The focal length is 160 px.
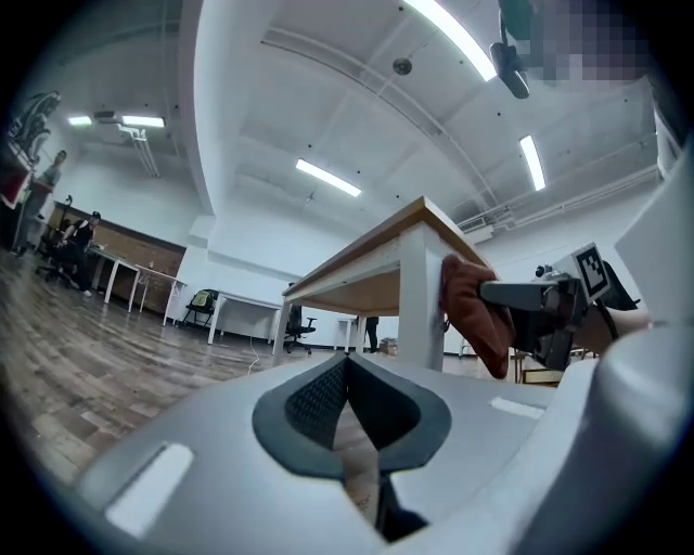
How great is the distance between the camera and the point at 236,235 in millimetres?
2905

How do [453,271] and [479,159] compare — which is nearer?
[453,271]

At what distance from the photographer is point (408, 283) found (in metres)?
0.231

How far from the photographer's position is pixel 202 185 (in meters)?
1.817

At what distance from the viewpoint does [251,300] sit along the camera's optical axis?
210.8cm

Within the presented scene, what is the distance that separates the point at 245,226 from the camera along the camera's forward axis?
3.023 meters

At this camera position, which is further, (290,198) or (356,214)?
(356,214)

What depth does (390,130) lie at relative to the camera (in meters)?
2.099

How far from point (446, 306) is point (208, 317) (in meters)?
3.528

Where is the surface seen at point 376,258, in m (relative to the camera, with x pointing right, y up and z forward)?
(0.065, 0.032, 0.329)

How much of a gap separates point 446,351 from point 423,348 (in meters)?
4.816

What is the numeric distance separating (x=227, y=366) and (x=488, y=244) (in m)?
5.620

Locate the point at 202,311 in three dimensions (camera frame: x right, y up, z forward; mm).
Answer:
(-2253, -590, 2064)

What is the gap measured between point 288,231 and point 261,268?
3.325 ft

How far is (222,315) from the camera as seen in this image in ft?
8.522

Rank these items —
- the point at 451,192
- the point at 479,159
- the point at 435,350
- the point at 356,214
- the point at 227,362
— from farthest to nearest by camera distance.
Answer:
the point at 356,214 → the point at 451,192 → the point at 479,159 → the point at 227,362 → the point at 435,350

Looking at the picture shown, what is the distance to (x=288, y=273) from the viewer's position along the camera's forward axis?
3330mm
